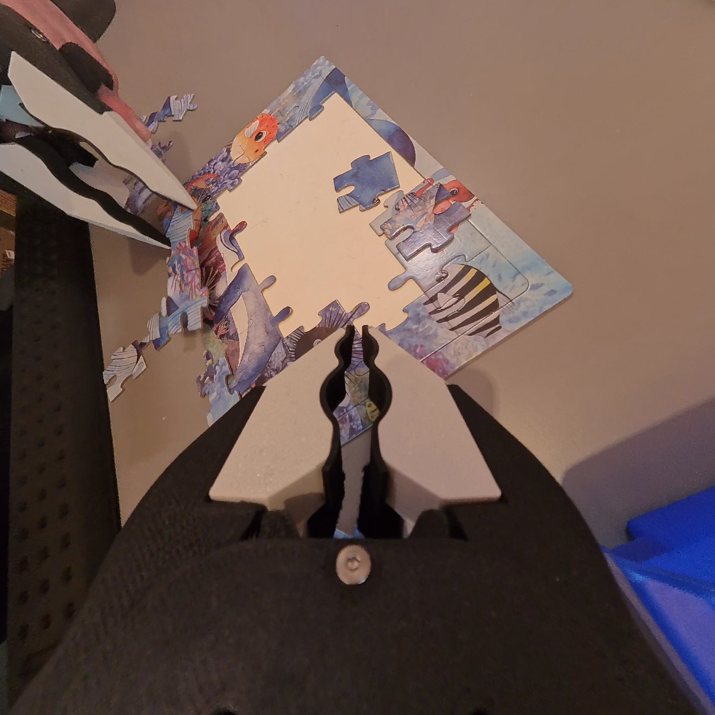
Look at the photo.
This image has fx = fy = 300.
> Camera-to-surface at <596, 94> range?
About 17.6 cm
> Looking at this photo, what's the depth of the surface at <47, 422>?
About 25.3 cm
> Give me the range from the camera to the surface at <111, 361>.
About 27.6 cm
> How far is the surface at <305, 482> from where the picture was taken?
About 6.7 cm
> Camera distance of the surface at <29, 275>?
About 32.5 cm
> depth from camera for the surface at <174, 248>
About 23.9 cm
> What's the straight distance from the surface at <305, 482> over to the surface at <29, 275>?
About 44.6 cm
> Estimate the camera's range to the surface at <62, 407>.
About 25.2 cm
